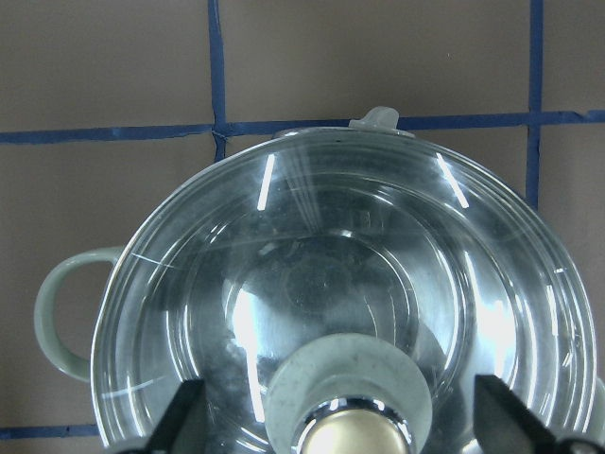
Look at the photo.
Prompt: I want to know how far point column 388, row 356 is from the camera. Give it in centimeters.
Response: 17.9 cm

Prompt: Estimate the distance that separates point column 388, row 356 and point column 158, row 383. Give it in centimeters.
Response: 13.5 cm

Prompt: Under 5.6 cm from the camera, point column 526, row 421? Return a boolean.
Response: False

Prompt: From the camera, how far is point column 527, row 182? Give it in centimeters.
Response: 34.1 cm

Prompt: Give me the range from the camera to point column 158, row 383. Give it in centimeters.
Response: 24.2 cm

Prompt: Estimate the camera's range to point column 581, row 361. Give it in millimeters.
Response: 212 mm

